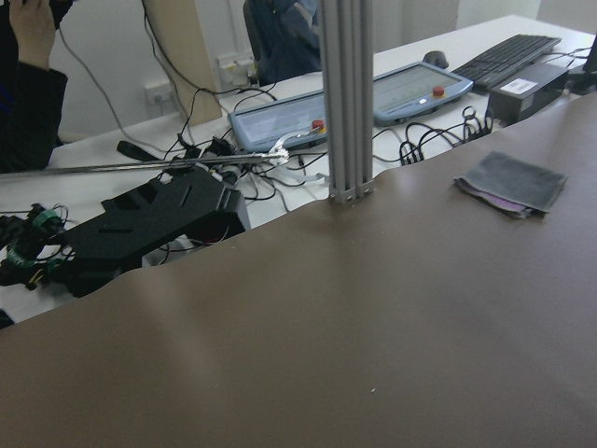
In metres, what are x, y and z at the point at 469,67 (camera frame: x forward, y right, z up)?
(0.933, 0.367, 0.342)

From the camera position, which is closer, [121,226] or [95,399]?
[95,399]

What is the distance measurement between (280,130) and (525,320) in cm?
58.6

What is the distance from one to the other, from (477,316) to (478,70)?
2.203 feet

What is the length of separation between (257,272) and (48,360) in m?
0.235

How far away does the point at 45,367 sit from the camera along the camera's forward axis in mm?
446

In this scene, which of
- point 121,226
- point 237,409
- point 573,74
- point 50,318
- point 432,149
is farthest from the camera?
point 573,74

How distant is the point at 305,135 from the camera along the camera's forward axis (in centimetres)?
82.3

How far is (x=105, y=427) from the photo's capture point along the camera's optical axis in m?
0.402

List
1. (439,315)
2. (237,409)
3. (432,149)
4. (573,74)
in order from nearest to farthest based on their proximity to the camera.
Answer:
(237,409), (439,315), (432,149), (573,74)

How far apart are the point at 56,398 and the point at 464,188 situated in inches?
20.36

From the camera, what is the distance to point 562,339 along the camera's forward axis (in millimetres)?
422

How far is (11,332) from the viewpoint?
0.475m

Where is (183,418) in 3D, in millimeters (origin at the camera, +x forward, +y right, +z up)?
(402, -107, -178)

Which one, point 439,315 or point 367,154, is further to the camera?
point 367,154

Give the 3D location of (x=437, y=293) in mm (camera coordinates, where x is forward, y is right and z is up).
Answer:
(465, 149, -72)

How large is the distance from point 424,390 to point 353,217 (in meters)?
0.221

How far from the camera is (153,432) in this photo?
1.301 feet

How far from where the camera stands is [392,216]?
537 mm

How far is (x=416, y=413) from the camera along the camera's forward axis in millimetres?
389

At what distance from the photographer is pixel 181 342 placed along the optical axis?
0.452m

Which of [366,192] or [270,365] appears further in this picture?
[366,192]

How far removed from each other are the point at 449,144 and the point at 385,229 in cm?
33.4
